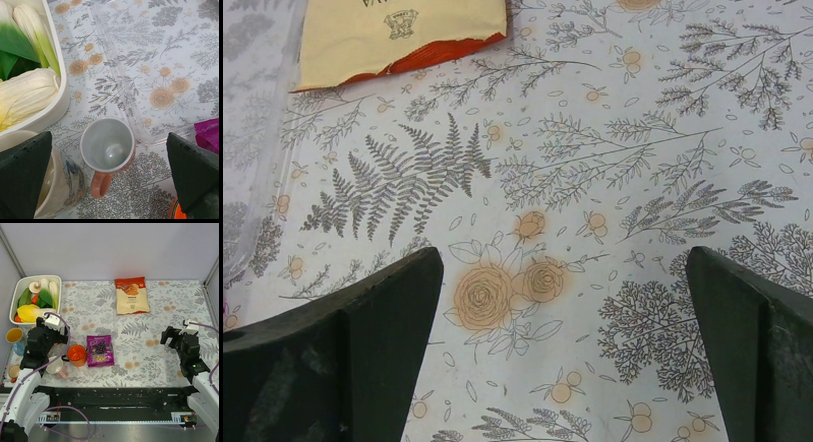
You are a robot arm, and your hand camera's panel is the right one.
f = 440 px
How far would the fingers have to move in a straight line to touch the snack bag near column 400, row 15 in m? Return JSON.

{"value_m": 0.324}

